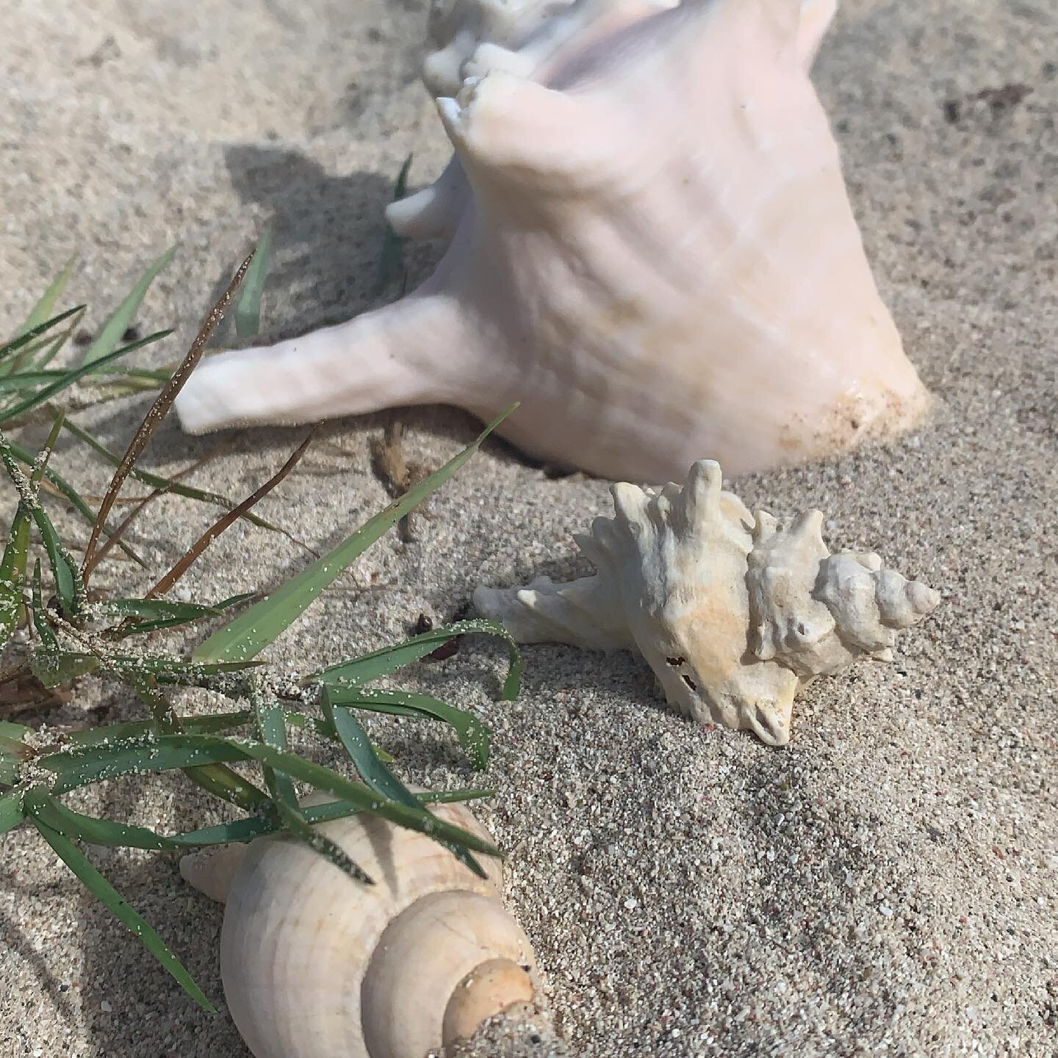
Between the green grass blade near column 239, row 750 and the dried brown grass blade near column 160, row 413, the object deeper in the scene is the dried brown grass blade.
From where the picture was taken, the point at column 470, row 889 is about 203 mm away.
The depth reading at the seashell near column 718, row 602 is 218 mm.
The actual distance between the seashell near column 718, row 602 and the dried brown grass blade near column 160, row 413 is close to 99 mm.
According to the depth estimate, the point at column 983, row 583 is 250 mm from the camera.
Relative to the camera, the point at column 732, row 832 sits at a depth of 214 mm.
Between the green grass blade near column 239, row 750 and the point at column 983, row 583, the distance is 136 mm.
